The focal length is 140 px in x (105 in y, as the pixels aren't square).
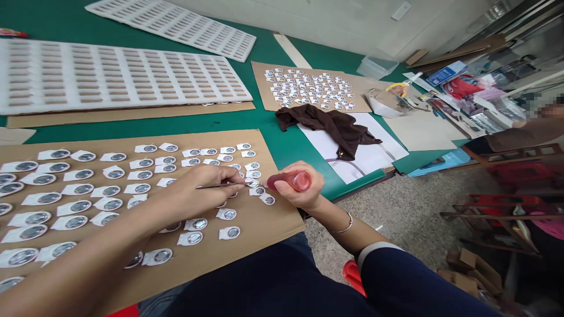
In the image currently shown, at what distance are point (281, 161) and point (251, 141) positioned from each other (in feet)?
0.316

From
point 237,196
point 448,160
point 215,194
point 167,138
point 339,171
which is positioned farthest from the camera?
point 448,160

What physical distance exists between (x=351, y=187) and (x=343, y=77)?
0.622m

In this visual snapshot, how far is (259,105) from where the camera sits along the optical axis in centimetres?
40.6

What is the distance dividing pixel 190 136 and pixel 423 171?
7.784 ft

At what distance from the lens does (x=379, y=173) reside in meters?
0.404

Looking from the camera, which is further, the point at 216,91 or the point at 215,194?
the point at 216,91

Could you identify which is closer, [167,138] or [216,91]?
[167,138]

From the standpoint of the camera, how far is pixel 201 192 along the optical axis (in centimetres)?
14.9

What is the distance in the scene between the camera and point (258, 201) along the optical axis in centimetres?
25.6

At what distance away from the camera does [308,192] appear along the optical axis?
8.01 inches

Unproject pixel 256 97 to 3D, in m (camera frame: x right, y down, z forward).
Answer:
(-0.095, -0.241, 0.421)

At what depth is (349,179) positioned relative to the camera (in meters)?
0.356

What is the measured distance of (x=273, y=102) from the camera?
0.425 metres

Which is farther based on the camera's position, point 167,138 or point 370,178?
point 370,178

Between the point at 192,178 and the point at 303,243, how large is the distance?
0.418 metres

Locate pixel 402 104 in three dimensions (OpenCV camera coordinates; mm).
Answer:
(526, -317, 628)

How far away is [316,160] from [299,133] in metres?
0.119

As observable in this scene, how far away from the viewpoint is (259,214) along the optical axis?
0.243m

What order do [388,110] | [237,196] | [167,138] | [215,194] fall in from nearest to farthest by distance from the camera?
[215,194] < [237,196] < [167,138] < [388,110]

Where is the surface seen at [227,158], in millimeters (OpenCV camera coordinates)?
(-128, 6, 290)

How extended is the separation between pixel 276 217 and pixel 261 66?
0.639m

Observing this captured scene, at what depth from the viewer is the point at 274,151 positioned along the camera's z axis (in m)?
0.336
